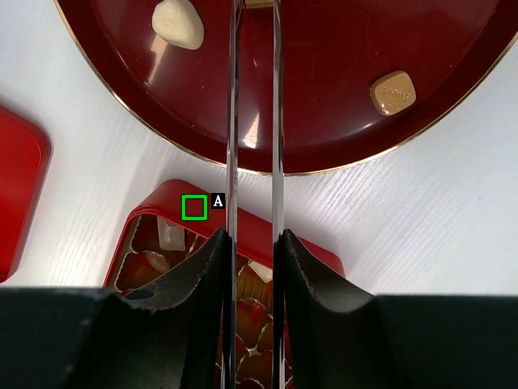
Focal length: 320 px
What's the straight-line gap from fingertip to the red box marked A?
10.2cm
